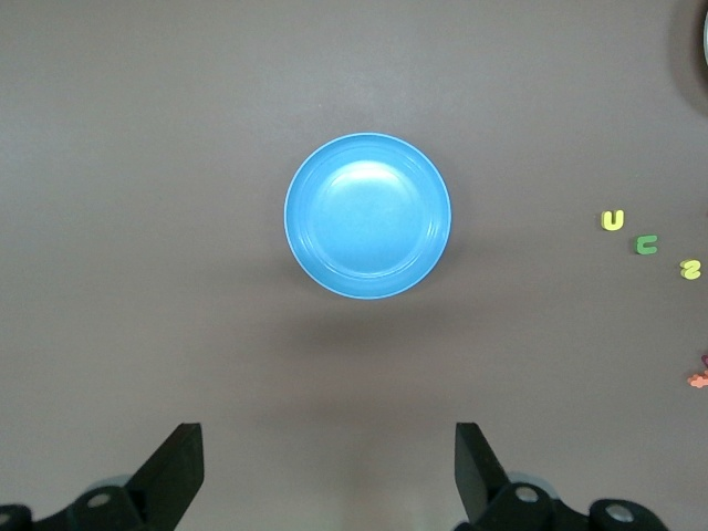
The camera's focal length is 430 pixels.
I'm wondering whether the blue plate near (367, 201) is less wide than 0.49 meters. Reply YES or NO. YES
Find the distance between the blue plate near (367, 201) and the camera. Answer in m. 0.521
